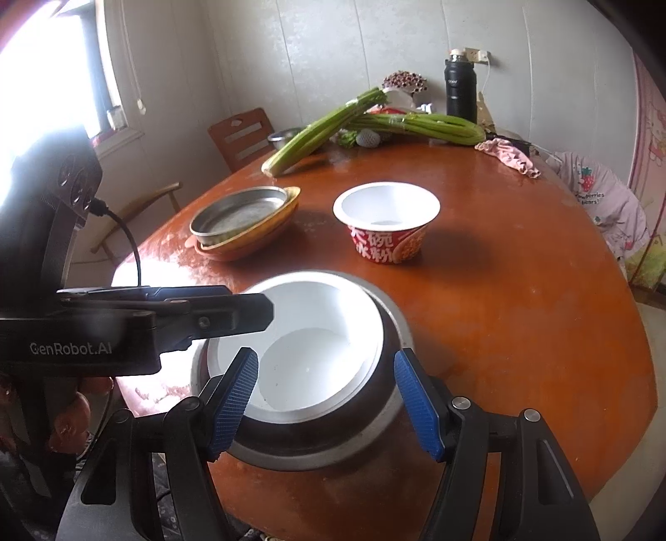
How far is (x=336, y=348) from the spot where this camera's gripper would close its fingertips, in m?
0.054

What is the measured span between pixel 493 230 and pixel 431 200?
0.111 metres

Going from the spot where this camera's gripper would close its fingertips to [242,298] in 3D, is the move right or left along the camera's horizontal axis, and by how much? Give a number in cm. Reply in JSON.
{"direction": "left", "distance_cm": 4.1}

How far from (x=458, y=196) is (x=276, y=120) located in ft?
4.209

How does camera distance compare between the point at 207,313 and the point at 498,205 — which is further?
the point at 498,205

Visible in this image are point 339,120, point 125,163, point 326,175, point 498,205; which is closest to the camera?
point 498,205

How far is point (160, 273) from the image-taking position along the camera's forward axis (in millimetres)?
329

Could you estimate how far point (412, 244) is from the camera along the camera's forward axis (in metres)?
0.237

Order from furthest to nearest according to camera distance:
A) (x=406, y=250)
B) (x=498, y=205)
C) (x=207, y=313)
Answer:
(x=498, y=205)
(x=406, y=250)
(x=207, y=313)

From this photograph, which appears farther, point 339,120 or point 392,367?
point 339,120

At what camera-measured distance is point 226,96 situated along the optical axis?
45.42 inches

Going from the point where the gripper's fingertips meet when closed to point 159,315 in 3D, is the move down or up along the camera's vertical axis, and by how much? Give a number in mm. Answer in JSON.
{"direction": "up", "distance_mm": 26}

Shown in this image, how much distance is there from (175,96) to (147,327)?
1.448 metres

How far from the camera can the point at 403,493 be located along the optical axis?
0.371 ft

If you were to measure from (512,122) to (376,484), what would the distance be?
53.70 inches

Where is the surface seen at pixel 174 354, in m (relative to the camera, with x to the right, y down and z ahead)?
(-0.154, 0.069, 0.217)

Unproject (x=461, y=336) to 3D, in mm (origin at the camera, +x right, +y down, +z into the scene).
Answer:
(108, 42, 186)

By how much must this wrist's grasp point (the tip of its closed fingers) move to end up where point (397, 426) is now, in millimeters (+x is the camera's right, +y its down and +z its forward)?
(45, 57, 18)

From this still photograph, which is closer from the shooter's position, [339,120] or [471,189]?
[471,189]

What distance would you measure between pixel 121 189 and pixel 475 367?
128.2cm

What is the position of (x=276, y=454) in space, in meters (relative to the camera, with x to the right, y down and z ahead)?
(-0.026, 0.087, 0.109)

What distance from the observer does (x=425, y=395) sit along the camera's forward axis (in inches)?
3.15

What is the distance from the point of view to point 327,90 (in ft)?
3.335

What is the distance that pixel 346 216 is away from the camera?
0.239m

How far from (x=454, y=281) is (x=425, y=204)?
87 mm

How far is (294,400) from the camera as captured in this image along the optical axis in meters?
0.161

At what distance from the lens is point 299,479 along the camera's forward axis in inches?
5.11
